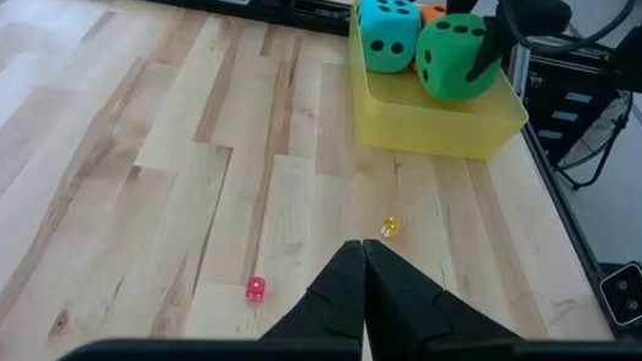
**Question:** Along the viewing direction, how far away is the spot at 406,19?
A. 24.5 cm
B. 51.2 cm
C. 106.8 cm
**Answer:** B.

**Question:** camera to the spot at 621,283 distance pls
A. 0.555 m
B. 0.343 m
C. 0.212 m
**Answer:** B.

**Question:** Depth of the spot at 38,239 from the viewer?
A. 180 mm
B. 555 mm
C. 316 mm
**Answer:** C.

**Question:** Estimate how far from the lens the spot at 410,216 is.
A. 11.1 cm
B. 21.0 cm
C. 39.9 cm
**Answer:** C.

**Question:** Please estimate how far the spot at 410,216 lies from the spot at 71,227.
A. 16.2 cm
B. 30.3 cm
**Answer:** B.

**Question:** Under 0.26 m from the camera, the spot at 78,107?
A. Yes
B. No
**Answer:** B.

